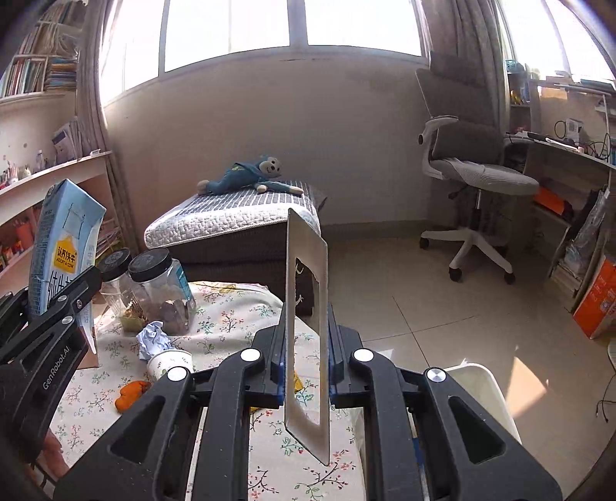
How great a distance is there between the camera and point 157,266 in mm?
347

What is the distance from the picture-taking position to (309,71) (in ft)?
3.061

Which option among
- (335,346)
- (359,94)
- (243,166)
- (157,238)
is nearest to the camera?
(335,346)

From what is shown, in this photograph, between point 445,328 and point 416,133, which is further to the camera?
point 416,133

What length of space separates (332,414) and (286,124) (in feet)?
3.832

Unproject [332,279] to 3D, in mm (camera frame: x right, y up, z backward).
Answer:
(99, -114, -991)

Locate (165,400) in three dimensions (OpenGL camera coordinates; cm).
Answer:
(-4.3, -4.5, -5.2)

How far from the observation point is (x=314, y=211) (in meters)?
0.776

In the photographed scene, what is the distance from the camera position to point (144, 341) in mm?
292

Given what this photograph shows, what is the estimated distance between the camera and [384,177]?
1.208 m

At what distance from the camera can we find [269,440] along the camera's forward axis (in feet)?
0.760

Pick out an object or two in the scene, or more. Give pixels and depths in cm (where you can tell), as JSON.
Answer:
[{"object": "yellow wrapper", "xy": [297, 382]}, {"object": "paper cup", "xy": [169, 362]}, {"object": "quilted bed", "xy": [235, 220], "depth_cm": 63.4}, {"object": "floral table", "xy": [231, 308], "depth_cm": 46.0}, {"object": "desk chair", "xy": [474, 181], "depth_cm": 69.4}, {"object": "crumpled paper ball", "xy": [153, 337], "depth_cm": 30.4}]

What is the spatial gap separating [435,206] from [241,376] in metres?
1.441

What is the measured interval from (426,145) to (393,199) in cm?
38.1

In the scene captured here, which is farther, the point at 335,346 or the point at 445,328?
the point at 445,328

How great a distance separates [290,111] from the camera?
102.7 cm

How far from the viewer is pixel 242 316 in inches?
17.62

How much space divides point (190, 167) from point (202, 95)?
0.394 metres
